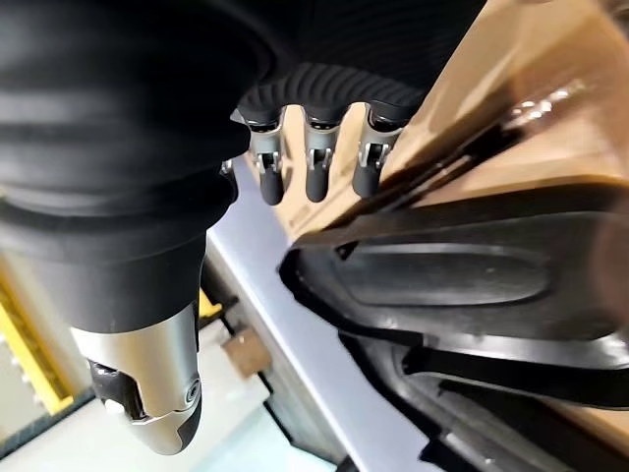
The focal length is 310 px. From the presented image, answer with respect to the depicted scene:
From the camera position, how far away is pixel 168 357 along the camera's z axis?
77mm

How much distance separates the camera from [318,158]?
5.89 inches

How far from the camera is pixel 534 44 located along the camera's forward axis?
12.5 centimetres

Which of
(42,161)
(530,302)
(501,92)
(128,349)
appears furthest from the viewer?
(530,302)

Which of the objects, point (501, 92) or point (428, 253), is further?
point (428, 253)

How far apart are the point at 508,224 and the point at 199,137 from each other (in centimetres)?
16.4

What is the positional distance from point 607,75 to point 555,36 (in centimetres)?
2.5

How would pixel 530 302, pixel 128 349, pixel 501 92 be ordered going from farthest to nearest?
pixel 530 302 → pixel 501 92 → pixel 128 349

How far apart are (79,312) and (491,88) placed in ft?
0.589

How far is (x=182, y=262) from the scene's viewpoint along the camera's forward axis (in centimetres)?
6.7

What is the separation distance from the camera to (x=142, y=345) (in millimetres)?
72

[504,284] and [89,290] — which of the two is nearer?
[89,290]

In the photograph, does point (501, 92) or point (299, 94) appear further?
point (501, 92)

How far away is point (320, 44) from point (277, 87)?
1.6cm

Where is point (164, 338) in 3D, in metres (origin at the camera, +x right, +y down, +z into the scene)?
(-0.032, 0.021, 0.074)

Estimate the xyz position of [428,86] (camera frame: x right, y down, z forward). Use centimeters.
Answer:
(3.5, -4.5, 8.4)

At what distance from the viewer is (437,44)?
69mm

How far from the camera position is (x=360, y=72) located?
0.074m

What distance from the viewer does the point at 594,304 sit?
6.33 inches

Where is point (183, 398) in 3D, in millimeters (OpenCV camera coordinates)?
(-33, 41, 87)

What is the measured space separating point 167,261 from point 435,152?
16.8cm

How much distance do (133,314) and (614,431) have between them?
286mm

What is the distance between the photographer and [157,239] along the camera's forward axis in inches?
2.24
